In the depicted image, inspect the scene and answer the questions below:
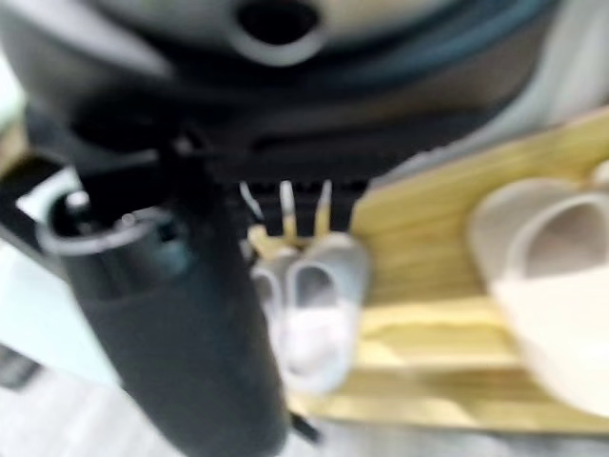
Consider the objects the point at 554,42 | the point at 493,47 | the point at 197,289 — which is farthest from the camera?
the point at 554,42

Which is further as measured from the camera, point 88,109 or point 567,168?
point 567,168

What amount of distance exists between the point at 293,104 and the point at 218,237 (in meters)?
0.035

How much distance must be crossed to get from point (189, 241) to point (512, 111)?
34.7 centimetres

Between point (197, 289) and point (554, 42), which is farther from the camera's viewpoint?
point (554, 42)

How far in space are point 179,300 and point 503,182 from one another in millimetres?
351

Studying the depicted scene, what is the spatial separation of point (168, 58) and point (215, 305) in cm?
4.8

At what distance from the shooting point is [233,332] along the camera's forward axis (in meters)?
0.071

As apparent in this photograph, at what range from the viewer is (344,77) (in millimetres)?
45

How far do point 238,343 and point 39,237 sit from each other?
268 millimetres

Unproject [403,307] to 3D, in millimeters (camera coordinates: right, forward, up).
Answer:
(118, 344, -83)

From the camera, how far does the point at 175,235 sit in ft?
0.192

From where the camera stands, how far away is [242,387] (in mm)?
77

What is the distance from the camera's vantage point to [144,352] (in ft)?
0.207

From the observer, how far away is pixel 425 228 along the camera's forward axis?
1.180 ft

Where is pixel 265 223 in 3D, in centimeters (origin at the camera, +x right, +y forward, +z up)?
(-1.8, 13.0, 0.7)

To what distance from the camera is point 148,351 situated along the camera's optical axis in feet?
0.208

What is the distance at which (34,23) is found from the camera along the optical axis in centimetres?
3.7

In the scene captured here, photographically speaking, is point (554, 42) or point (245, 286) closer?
point (245, 286)

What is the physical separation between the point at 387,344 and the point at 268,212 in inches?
10.59

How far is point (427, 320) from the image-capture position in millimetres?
321

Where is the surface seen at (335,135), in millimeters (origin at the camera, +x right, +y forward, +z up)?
(6, 54, 19)

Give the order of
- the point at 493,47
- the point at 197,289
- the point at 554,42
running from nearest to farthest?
the point at 493,47
the point at 197,289
the point at 554,42
